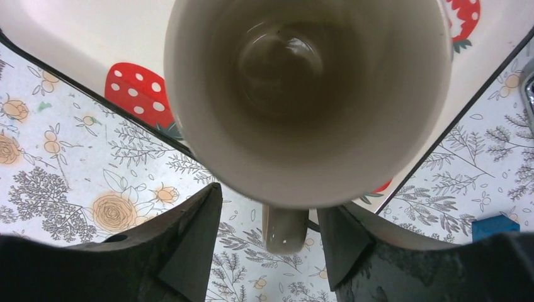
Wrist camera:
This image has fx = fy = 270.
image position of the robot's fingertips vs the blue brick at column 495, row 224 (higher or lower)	higher
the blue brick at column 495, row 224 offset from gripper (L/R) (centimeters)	right: 22
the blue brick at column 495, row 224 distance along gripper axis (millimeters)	33
